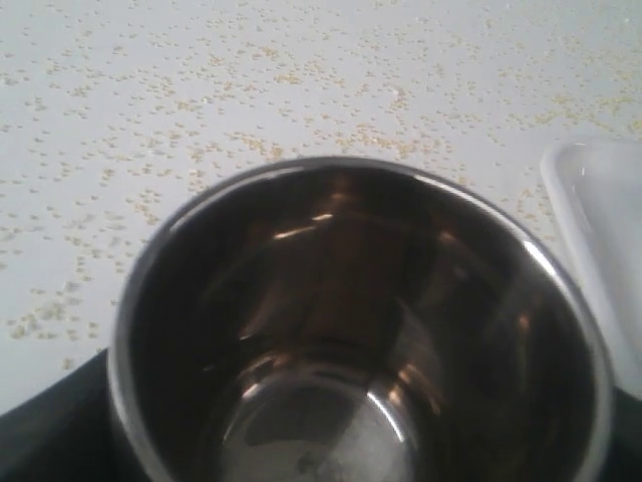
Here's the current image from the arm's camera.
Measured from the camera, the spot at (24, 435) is 7.0 centimetres away.
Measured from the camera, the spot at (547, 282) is 8.6 centimetres away.
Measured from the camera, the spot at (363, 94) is 26.5 centimetres away.
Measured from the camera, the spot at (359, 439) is 12.9 centimetres away.
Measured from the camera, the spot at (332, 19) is 32.2 centimetres away.
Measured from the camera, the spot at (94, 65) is 25.4 centimetres away.
